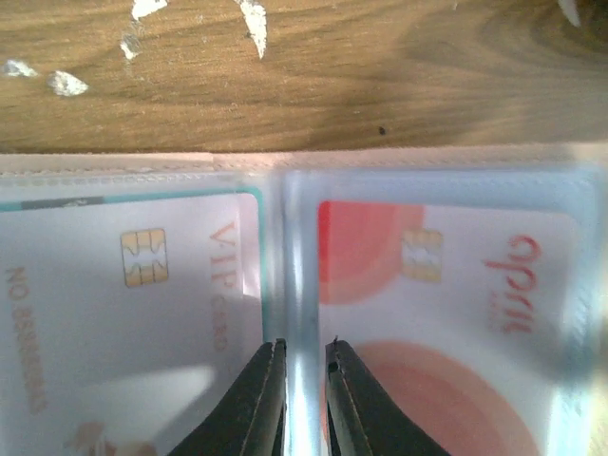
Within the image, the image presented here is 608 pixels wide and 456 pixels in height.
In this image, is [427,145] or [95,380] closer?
[95,380]

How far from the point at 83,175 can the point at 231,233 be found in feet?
0.11

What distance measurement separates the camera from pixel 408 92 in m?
0.12

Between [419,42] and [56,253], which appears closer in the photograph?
[56,253]

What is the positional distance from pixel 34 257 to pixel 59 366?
0.87 inches

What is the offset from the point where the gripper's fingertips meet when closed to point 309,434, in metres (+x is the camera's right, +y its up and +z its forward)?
(0.001, -0.022, 0.007)

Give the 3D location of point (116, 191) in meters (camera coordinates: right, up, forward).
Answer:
(-0.039, 0.009, 0.078)

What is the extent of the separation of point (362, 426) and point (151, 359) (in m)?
0.05

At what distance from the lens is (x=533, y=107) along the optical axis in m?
0.15

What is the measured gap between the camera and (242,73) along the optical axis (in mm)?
91

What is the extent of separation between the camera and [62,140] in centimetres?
7.6

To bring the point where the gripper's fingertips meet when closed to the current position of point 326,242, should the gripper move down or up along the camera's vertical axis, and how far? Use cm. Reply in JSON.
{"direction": "up", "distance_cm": 3.2}

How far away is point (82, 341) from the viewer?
7.5cm

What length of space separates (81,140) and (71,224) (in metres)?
0.02

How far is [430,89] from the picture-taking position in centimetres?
12.1

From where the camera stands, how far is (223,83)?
0.09 m

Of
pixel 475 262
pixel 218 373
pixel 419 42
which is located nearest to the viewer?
pixel 475 262

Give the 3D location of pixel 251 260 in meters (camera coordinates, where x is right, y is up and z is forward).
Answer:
(-0.013, -0.007, 0.091)

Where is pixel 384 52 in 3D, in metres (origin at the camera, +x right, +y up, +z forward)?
(0.024, 0.053, 0.110)

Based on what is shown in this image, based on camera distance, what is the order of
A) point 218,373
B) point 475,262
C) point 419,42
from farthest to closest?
point 419,42, point 218,373, point 475,262

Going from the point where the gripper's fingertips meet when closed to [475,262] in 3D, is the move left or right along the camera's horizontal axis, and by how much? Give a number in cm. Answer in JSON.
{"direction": "right", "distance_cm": 3.2}

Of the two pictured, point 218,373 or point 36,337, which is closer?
point 36,337

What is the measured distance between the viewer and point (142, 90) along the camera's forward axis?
0.267 feet

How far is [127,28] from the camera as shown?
0.257 ft

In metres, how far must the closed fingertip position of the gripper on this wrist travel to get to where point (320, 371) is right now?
0.004

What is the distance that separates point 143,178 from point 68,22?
0.03 metres

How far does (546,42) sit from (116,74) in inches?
6.18
